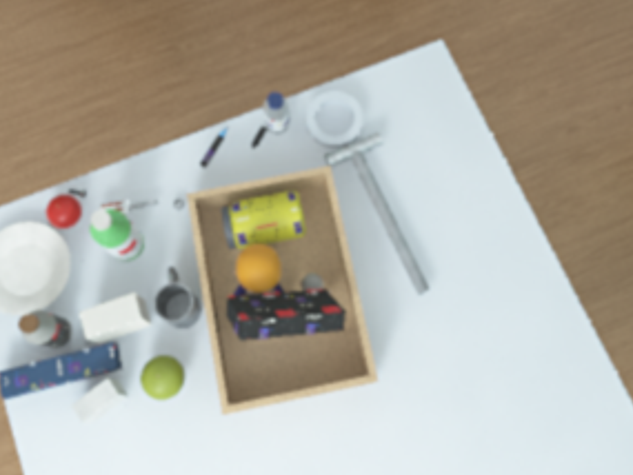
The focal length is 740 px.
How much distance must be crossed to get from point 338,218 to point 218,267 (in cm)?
23.9

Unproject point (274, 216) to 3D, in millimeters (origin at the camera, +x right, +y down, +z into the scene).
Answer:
(-74, -38, 1281)

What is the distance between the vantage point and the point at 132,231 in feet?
4.133

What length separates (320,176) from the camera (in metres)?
1.326

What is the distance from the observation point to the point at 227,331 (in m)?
1.321

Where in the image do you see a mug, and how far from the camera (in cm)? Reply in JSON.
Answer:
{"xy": [176, 302], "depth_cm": 133.0}

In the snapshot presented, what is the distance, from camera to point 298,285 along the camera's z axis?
1.340m

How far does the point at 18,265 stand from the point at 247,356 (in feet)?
1.473

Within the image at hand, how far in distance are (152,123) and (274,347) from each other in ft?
4.037

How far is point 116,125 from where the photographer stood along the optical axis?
2.315m

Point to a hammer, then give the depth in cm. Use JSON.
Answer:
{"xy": [380, 203], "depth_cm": 135.2}

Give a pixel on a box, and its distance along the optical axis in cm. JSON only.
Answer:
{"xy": [58, 371], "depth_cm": 127.0}

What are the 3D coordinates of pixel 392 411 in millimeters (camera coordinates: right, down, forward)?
(129, 296, 1296)

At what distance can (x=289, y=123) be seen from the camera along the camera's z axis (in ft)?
4.610

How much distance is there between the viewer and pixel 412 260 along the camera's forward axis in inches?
52.32

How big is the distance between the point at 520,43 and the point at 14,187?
1.686 meters

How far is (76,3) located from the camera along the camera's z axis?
241.1cm
